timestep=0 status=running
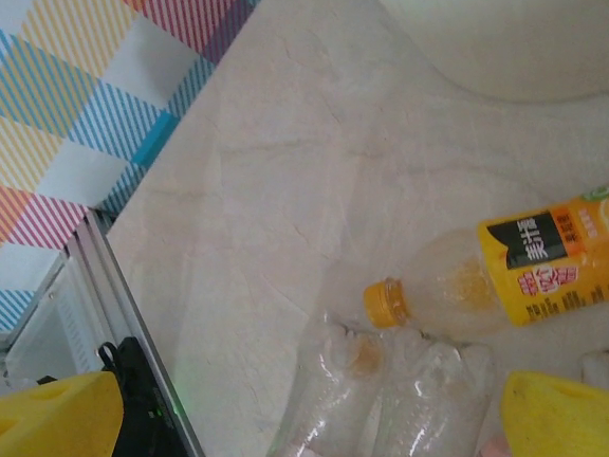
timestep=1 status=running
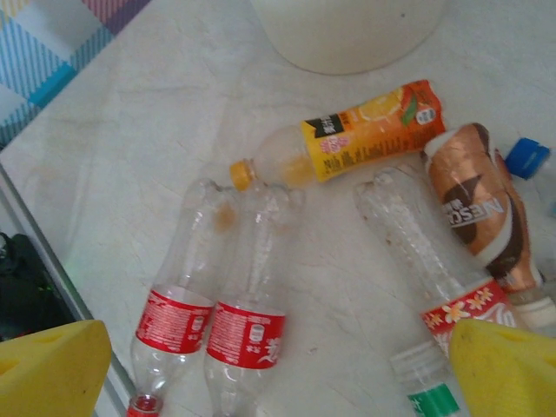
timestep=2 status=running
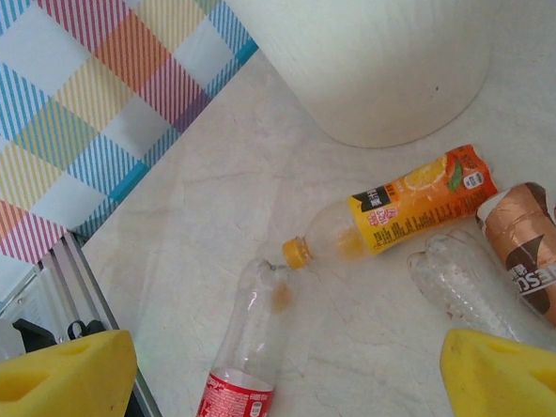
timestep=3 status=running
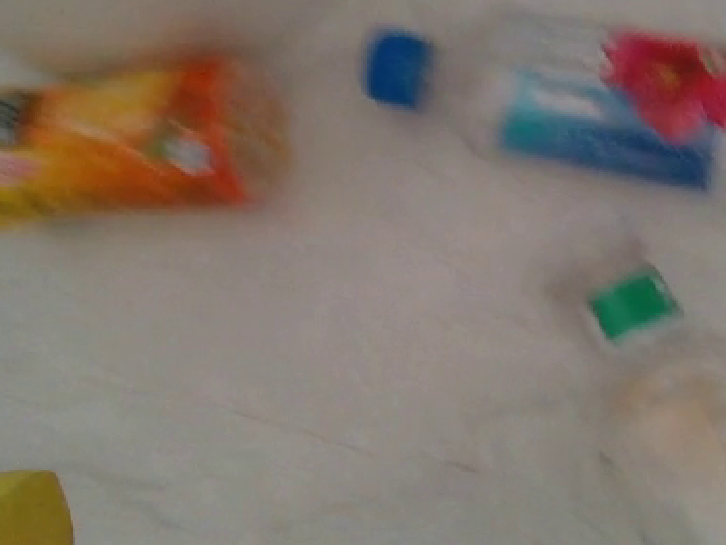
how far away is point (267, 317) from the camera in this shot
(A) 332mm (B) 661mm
A
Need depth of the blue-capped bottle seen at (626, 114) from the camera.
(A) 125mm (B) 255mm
B
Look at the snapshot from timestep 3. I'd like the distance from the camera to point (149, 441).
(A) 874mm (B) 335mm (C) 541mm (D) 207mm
B
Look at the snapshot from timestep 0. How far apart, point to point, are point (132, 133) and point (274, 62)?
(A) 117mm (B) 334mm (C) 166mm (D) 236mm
D
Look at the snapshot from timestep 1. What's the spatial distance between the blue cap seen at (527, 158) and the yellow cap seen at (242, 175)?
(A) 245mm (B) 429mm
A
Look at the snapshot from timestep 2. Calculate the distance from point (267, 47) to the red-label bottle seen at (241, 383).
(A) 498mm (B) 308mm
B
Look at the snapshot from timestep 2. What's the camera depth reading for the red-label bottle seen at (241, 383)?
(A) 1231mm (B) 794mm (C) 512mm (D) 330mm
D
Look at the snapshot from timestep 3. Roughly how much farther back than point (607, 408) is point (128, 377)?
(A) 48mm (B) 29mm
A
